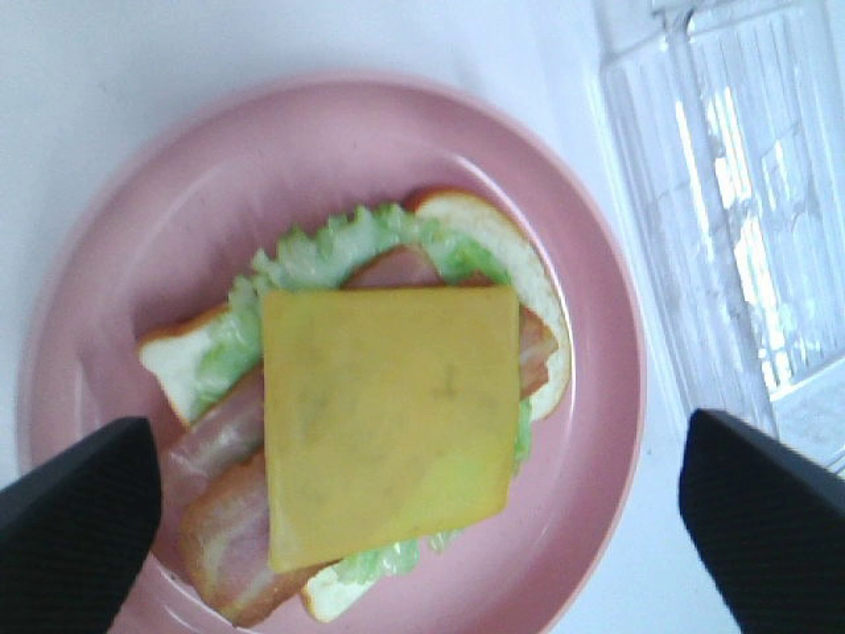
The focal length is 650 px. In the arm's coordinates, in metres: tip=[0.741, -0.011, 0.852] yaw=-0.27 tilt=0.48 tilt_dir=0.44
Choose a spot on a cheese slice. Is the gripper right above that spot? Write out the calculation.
Cheese slice: at (391, 386)
Where the gripper would land: (316, 377)
Gap right in the image ~ 0.025 m
Gap up in the image ~ -0.004 m
Image right, in the arm's axes = (cos(yaw), sin(yaw)) = (cos(-0.27), sin(-0.27)) = (0.964, -0.267)
Image up, in the arm's axes = (-sin(yaw), cos(yaw)) = (0.267, 0.964)
Move = gap right * image right + gap up * image up = 0.025 * (0.964, -0.267) + (-0.004) * (0.267, 0.964) = (0.023, -0.011) m
New position = tip + move = (0.741, -0.011) + (0.023, -0.011) = (0.764, -0.022) m
Length of the move = sqrt(0.023**2 + (-0.011)**2) = 0.025 m
Lined up (within 0.02 m)? 0.025 >= 0.02, so no
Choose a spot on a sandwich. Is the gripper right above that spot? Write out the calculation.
Sandwich: at (441, 238)
Where the gripper would land: (316, 377)
Gap right in the image ~ 0.044 m
Gap up in the image ~ 0.042 m
Image right, in the arm's axes = (cos(yaw), sin(yaw)) = (cos(-0.27), sin(-0.27)) = (0.964, -0.267)
Image up, in the arm's axes = (-sin(yaw), cos(yaw)) = (0.267, 0.964)
Move = gap right * image right + gap up * image up = 0.044 * (0.964, -0.267) + 0.042 * (0.267, 0.964) = (0.054, 0.029) m
New position = tip + move = (0.741, -0.011) + (0.054, 0.029) = (0.795, 0.018) m
Length of the move = sqrt(0.054**2 + 0.029**2) = 0.061 m
Lined up (within 0.02 m)? 0.061 >= 0.02, so no
